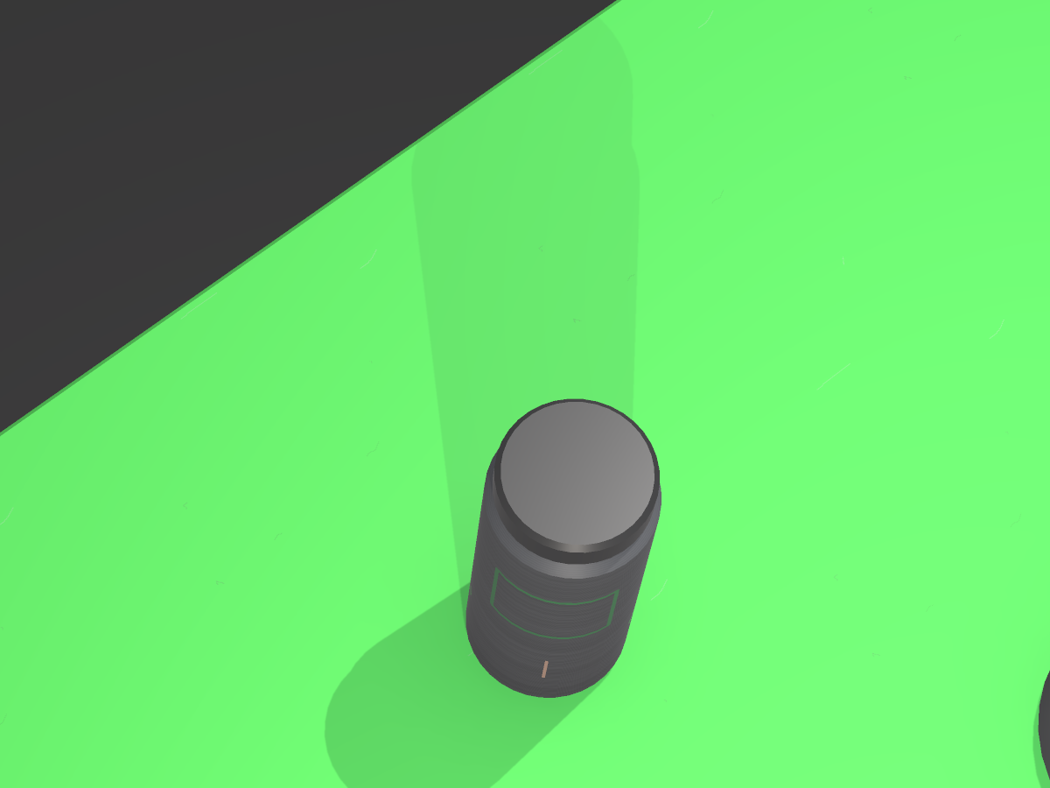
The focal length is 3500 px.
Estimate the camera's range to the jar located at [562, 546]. 3.8ft
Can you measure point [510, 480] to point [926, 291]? 0.9ft
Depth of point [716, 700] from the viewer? 4.2ft
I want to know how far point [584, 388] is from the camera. 4.4ft
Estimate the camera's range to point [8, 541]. 4.3ft
